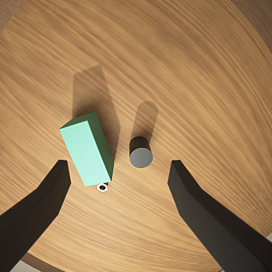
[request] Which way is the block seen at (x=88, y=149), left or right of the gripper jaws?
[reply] For the block seen at (x=88, y=149), it's left.
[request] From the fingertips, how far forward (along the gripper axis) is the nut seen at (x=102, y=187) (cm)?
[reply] Around 16.0 centimeters to go.
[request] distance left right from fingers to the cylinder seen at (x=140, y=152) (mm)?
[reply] Roughly 31 millimeters right.
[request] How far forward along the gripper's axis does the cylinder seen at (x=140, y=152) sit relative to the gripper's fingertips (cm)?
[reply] Estimated 11.8 centimeters.
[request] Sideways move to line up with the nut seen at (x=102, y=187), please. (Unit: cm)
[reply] It comes to 3.2 centimeters left.
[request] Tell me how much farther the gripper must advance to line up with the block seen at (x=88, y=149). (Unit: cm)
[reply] Estimated 11.0 centimeters.
